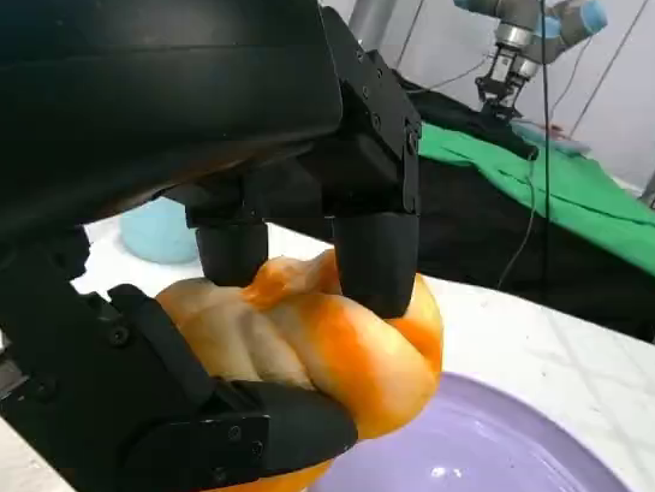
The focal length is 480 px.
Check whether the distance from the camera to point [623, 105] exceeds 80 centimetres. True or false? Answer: true
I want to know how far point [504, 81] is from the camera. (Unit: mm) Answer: roughly 1066 millimetres
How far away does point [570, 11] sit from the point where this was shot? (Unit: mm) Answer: roughly 1162 millimetres
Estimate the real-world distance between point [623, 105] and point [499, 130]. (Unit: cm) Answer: roughly 113.0 centimetres
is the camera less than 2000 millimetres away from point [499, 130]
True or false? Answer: true
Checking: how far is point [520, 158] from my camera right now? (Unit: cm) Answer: roughly 97.1 centimetres
